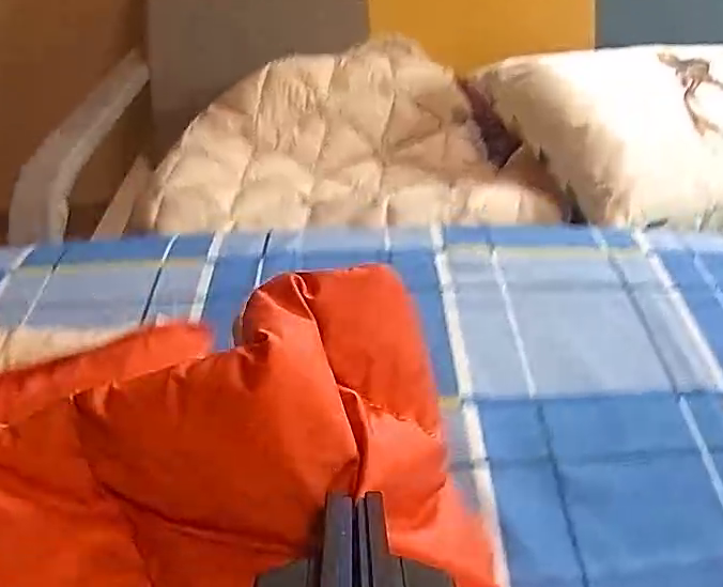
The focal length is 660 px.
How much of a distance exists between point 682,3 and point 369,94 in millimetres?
627

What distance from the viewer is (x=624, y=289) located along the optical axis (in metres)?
0.476

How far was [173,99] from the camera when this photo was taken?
1072 mm

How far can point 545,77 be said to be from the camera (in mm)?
812

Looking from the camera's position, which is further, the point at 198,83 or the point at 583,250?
the point at 198,83

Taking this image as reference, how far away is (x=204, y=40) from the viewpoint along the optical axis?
1039 mm

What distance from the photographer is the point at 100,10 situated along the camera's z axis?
1302 mm

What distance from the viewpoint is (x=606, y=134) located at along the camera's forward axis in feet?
2.418

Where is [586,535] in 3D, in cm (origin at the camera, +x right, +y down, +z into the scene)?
(11.5, 12.1, 30.3)

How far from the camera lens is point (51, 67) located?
54.09 inches

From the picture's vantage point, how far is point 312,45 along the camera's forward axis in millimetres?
1046

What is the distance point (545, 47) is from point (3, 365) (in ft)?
3.276

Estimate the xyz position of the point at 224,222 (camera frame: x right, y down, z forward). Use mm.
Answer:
(-163, -85, 772)

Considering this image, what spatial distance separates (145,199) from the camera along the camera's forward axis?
805mm

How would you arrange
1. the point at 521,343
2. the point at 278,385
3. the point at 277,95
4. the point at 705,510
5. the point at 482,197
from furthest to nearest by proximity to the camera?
1. the point at 277,95
2. the point at 482,197
3. the point at 521,343
4. the point at 705,510
5. the point at 278,385

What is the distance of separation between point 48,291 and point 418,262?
0.296m

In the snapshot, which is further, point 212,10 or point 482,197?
point 212,10

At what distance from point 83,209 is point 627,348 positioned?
1.449 m

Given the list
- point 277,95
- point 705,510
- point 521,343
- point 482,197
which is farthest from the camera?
point 277,95

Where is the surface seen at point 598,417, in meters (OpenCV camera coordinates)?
(0.142, 0.072, 0.370)

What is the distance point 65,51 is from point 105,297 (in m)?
1.158

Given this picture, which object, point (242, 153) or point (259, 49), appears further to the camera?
point (259, 49)

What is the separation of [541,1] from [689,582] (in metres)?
0.994
